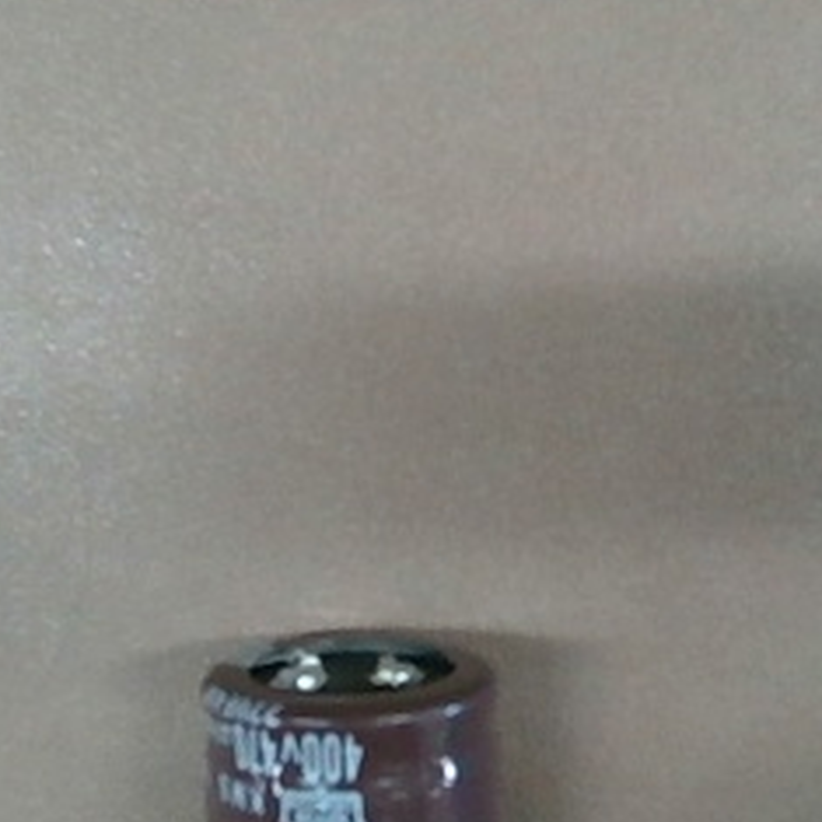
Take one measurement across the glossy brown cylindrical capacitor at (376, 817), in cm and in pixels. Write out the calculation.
Physical size ~ 2.9 cm
Opposite edges: (207, 821), (493, 815)
Size in the image = sqrt((493 - 207)**2 + (821 - 815)**2) = 286 px
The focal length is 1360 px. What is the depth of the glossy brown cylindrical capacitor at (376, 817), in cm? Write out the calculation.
Depth = focal length * physical size / size in the image = 1360 * 2.9 / 286 = 13.8 cm
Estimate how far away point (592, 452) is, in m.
0.157
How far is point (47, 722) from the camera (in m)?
0.161
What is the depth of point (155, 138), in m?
0.155
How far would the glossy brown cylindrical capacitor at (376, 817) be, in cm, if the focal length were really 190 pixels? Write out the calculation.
Depth = focal length * physical size / size in the image = 190 * 2.9 / 286 = 1.9 cm
